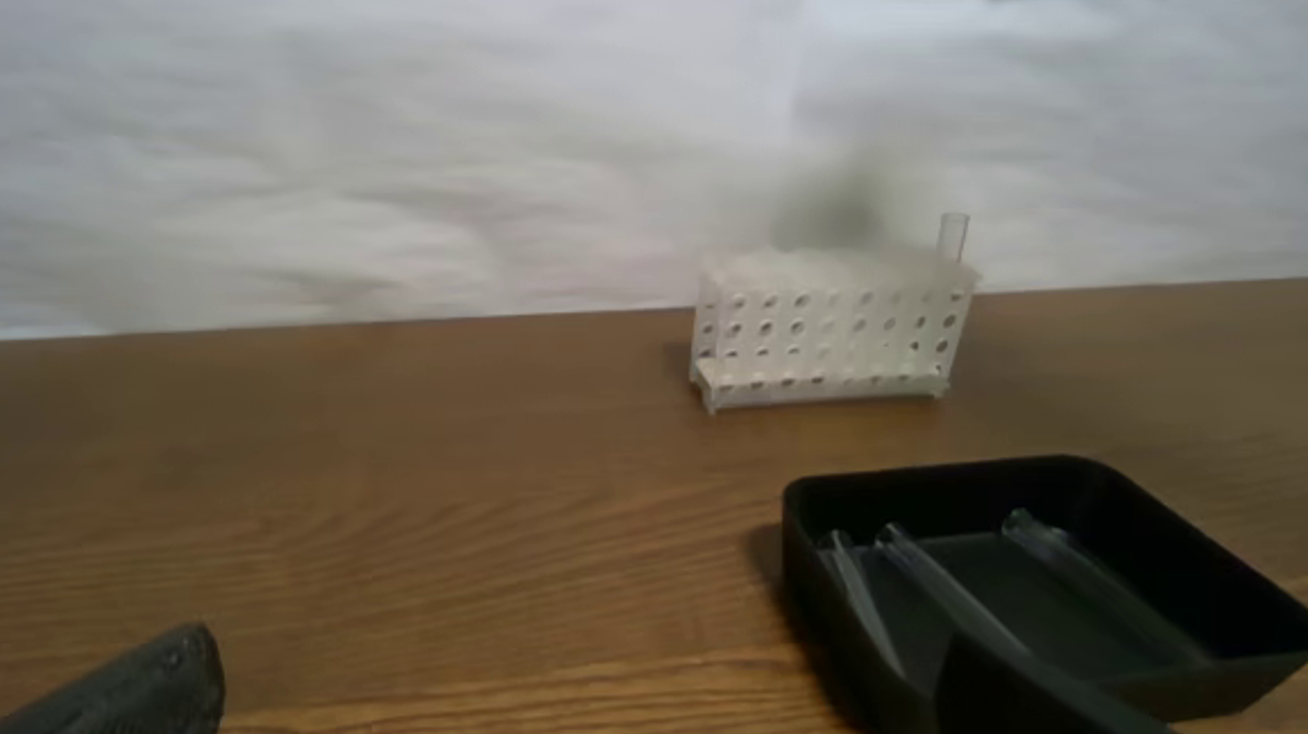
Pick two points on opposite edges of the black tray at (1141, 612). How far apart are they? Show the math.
Real span ≈ 18.9 cm
Edge pixels: (812, 623), (1268, 580)
Span in pixels = √((1268 − 812)² + (623 − 580)²) = 458 px
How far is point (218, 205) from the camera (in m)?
0.559
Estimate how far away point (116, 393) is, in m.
0.515
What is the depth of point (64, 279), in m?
0.570
